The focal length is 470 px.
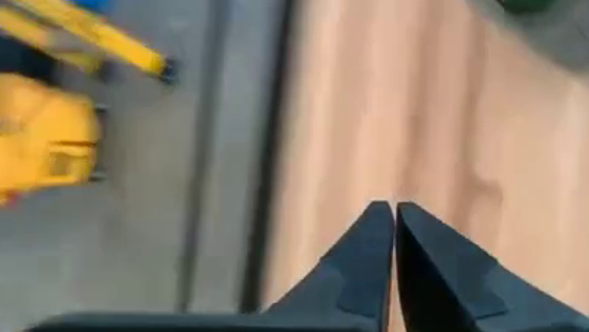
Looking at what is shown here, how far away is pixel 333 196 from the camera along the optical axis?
0.455m

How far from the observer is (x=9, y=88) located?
2018 millimetres

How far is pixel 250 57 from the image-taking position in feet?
5.455

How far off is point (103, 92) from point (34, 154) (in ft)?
1.395

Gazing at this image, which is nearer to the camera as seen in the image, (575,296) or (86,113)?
(575,296)

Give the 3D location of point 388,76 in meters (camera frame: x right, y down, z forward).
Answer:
(0.085, -0.081, 0.419)

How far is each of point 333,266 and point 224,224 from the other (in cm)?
166.1

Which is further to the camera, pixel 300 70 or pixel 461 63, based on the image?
pixel 300 70

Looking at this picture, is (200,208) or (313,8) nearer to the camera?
(313,8)

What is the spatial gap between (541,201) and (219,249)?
1.476 m

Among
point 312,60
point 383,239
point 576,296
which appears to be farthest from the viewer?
point 312,60

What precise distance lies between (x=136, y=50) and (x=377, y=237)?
1834 mm

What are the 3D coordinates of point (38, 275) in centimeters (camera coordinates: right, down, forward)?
(-136.1, 58.6, 270.3)

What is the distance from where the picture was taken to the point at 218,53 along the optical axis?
178.2 cm

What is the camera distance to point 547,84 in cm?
32.6

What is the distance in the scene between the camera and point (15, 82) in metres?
2.031

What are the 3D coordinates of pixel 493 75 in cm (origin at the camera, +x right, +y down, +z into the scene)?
(15.6, -7.1, 35.3)

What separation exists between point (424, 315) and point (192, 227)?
1.811 metres

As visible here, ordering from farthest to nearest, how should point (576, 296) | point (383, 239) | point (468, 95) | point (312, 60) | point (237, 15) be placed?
point (237, 15) → point (312, 60) → point (468, 95) → point (576, 296) → point (383, 239)

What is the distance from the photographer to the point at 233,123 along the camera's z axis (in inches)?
67.05

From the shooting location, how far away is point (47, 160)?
2081 millimetres

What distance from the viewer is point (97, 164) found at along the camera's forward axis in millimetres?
2310
